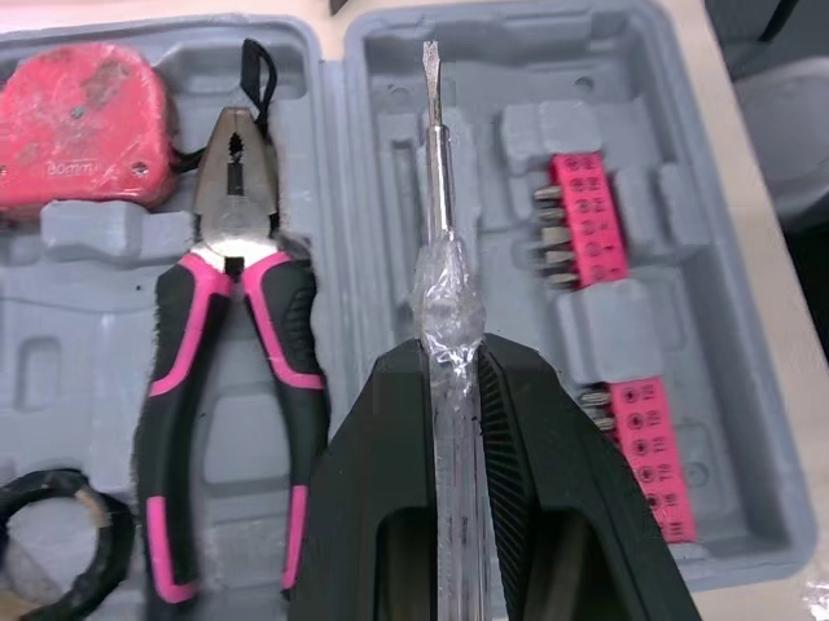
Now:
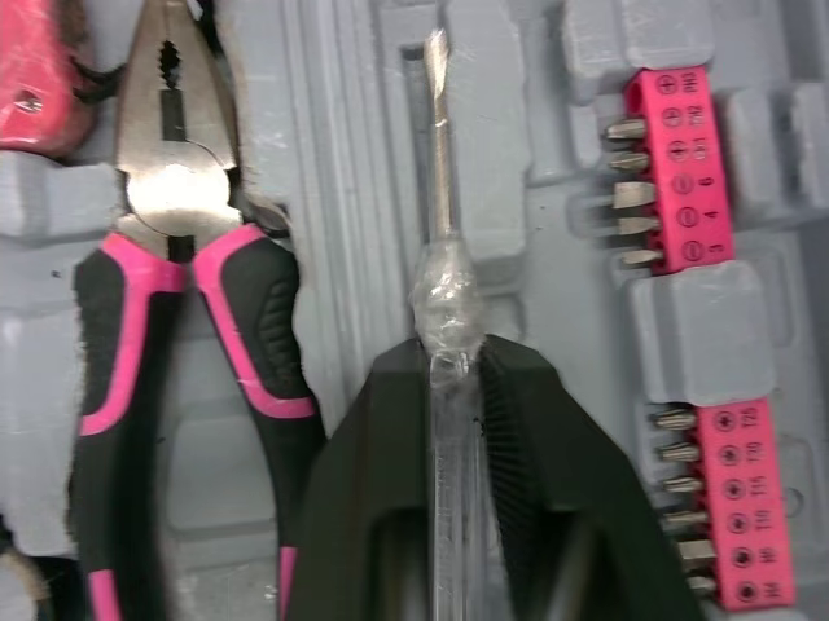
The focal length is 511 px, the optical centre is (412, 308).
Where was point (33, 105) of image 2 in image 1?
[142, 171]
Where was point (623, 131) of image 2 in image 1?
[546, 193]
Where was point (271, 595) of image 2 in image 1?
[281, 544]
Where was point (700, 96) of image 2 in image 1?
[596, 171]
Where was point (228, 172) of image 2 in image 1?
[270, 216]
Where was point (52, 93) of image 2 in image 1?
[156, 164]
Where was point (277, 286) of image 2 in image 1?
[300, 293]
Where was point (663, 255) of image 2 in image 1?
[578, 277]
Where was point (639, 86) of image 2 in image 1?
[554, 164]
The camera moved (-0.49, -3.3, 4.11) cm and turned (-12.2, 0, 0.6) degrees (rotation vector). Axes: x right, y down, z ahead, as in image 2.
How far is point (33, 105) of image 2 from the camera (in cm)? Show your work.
Same point in image 1: (142, 171)
Lens distortion: small
With the camera's turn undone = (142, 171) rotated by (12.2, 0, -0.6) degrees = (117, 49)
Shift in x = 117 - 33 = 84 px
Pixels from centre = 117 - 412 = -295 px
Depth = (focal length · move right - pixels from centre · move ahead) / shift = (511 · (-0.49) - (-295) · 4.11) / 84 = (-250.39 - (-1212.45)) / 84 = 962.06 / 84 = 11.5 cm
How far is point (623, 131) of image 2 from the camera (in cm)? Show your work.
Same point in image 1: (546, 193)
Lens distortion: small
With the camera's turn undone = (546, 193) rotated by (12.2, 0, -0.6) degrees = (554, 69)
Shift in x = 554 - 623 = -69 px
Pixels from centre = 554 - 412 = 142 px
Depth = (focal length · move right - pixels from centre · move ahead) / shift = (511 · (-0.49) - 142 · 4.11) / (-69) = (-250.39 - 583.62) / (-69) = -834.01 / (-69) = 12.1 cm
